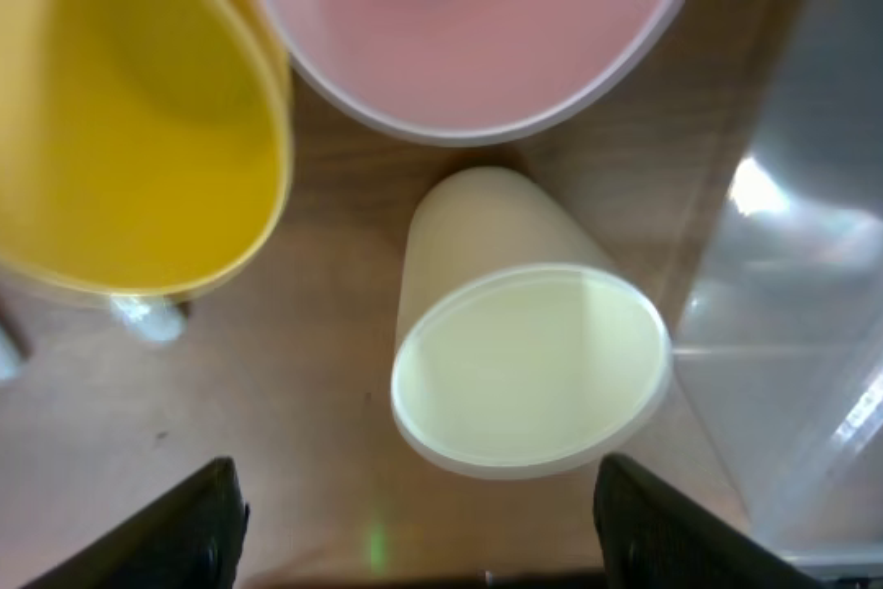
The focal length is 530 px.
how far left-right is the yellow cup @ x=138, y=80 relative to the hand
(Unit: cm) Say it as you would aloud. Left eight centimetres
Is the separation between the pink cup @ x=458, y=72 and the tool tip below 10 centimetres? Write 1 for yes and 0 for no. 1
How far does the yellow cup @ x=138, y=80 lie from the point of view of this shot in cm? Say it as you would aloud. Fifteen centimetres
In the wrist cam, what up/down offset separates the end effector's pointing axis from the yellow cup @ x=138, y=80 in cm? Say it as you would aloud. Up six centimetres
